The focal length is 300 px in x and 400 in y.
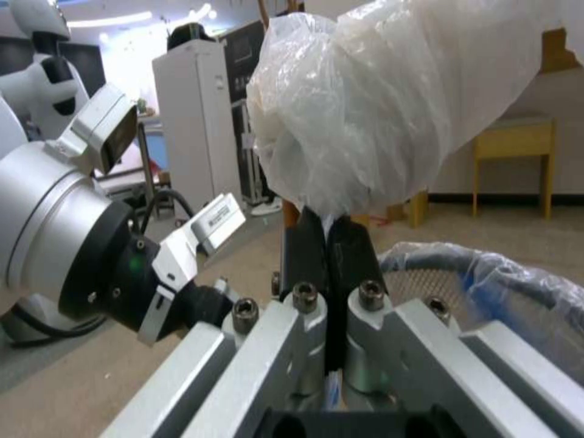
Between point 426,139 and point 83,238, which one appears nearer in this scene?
point 426,139

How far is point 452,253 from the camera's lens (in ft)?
0.697

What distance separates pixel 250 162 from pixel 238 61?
957 mm

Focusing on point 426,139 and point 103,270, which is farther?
point 103,270

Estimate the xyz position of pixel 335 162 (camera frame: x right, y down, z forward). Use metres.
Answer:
(0.019, -0.018, 0.127)

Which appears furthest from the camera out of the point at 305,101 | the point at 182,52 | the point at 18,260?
the point at 182,52

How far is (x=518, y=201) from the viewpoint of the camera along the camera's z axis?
1816mm

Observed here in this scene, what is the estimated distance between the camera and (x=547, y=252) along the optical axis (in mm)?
1229

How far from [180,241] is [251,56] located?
3.018 meters

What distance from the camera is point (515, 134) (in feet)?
5.364

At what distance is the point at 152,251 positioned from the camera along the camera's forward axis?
8.20 inches

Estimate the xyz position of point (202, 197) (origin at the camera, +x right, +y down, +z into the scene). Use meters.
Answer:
(-0.689, -0.132, 2.315)

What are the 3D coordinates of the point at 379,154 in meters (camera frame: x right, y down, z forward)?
(0.038, -0.021, 0.127)

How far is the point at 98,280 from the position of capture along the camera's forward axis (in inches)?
7.45

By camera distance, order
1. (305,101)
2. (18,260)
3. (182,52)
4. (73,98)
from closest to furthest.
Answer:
1. (305,101)
2. (18,260)
3. (73,98)
4. (182,52)

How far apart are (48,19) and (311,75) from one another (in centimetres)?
165.8

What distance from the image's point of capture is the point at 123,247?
0.647 feet

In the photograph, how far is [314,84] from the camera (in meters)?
0.123

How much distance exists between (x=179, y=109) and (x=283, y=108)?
2405mm

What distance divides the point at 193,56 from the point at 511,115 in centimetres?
207.3

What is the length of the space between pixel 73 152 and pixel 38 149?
1.8cm

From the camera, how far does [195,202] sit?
7.729ft

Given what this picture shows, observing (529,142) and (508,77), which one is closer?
(508,77)
